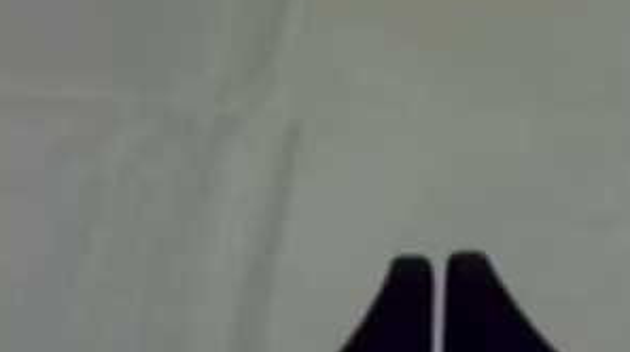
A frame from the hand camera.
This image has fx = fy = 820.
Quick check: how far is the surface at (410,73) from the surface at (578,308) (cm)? About 12.4 centimetres.
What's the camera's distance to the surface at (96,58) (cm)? About 36.2 centimetres.
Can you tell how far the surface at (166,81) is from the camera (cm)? About 35.2 centimetres.
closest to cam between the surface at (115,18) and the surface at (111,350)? The surface at (111,350).
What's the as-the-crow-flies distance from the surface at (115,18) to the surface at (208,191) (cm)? About 11.0 centimetres.
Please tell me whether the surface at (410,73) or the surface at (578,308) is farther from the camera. The surface at (410,73).
